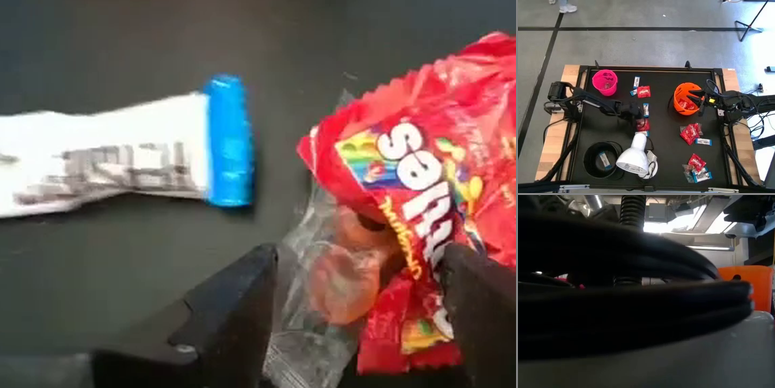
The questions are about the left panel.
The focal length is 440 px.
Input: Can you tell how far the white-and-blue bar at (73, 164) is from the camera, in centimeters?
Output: The camera is 12.2 cm from the white-and-blue bar at (73, 164).
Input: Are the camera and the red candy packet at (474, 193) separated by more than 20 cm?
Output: no
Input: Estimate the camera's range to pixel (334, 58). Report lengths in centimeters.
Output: I'd estimate 13.5 cm.
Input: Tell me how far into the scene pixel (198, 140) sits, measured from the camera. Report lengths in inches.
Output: Estimated at 4.7 in.
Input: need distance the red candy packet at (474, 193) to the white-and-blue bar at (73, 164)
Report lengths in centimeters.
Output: About 10.2 cm.
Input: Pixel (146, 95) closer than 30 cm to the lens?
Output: yes
